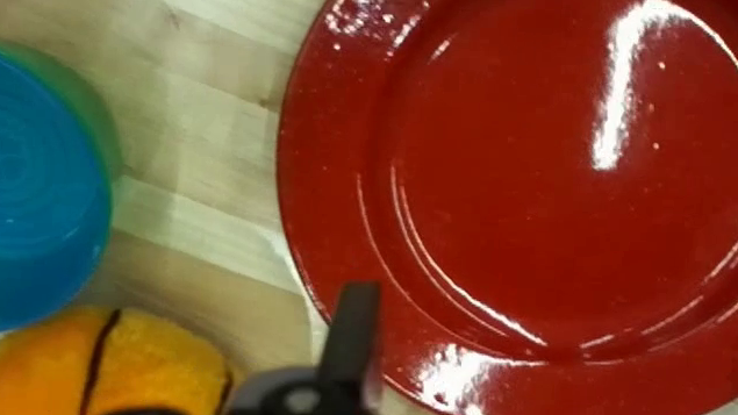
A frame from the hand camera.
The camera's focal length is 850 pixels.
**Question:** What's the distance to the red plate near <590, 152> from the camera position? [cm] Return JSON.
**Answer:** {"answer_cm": 36.4}

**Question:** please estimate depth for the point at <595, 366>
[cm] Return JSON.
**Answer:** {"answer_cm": 38.8}

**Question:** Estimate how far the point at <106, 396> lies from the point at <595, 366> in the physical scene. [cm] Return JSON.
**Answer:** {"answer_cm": 21.1}

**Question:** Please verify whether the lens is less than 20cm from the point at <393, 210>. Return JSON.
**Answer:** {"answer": false}

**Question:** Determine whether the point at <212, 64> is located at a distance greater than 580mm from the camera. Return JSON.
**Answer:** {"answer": false}

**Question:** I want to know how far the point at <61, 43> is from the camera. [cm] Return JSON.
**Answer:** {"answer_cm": 37.2}

